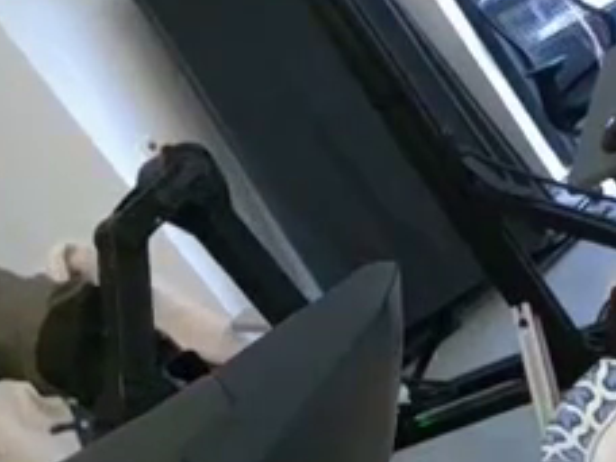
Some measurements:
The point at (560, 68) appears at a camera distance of 3.47 m.
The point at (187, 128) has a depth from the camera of 3.37 m.
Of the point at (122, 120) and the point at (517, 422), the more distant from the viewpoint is the point at (122, 120).
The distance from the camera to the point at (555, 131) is 3.50 m.
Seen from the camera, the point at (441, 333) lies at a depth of 3.25 m.
